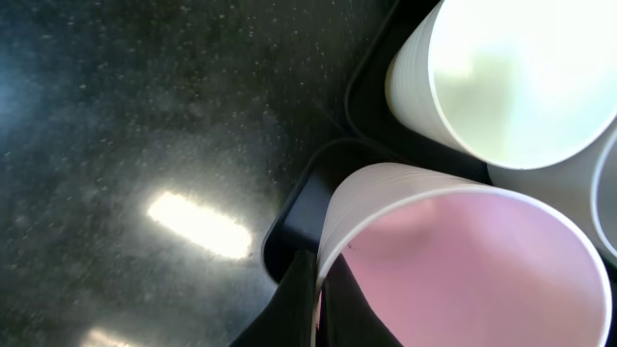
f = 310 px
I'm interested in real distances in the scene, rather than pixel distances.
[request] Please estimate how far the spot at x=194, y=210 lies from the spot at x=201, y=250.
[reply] 1.0 inches.
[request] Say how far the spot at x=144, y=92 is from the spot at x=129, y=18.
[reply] 1.6 inches.
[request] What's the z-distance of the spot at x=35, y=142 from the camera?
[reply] 7.2 inches.
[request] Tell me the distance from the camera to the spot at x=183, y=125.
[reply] 7.3 inches.
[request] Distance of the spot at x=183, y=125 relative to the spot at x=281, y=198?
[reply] 2.9 inches.
